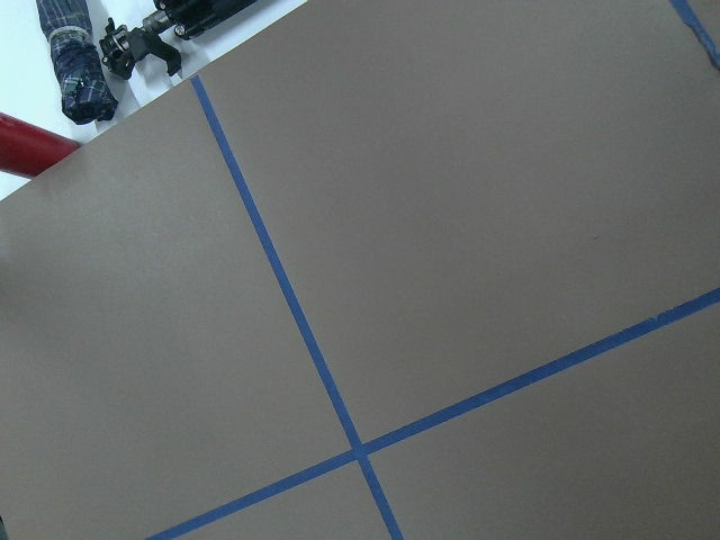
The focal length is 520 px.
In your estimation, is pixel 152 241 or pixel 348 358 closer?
pixel 348 358

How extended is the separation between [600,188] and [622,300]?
0.304ft

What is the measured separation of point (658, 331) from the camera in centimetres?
41.0

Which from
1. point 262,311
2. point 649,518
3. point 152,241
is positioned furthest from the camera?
point 152,241

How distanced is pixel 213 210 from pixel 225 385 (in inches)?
6.65

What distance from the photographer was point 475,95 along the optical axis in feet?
1.492

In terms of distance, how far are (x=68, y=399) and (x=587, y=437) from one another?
50.1cm

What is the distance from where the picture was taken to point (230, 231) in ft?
1.659

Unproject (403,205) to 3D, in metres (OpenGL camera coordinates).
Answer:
(0.038, 0.060, -0.465)

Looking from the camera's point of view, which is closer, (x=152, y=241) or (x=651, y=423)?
(x=651, y=423)

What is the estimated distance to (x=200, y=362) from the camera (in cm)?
50.6

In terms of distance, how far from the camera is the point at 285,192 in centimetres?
49.4

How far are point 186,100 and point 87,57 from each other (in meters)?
0.205

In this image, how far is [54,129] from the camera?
67.1cm

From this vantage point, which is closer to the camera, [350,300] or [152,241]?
[350,300]

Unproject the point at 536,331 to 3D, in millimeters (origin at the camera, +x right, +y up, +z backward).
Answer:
(145, -48, -432)

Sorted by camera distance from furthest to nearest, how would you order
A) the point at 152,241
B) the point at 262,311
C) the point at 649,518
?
the point at 152,241 → the point at 262,311 → the point at 649,518

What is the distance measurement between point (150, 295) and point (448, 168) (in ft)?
1.036

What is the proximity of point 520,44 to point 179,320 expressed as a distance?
40.2 cm

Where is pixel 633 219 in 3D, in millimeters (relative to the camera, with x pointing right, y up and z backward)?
(219, 43, -418)

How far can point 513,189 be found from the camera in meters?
0.443

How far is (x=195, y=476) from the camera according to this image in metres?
0.502

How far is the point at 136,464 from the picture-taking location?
0.518 meters
